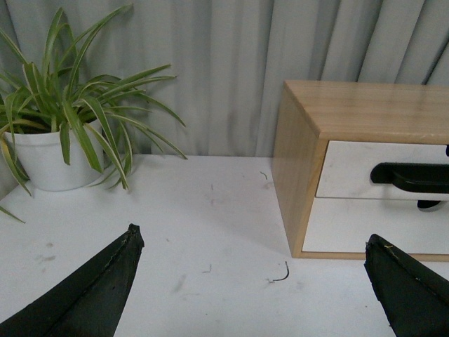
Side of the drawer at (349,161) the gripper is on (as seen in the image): left
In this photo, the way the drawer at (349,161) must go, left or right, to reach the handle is right.
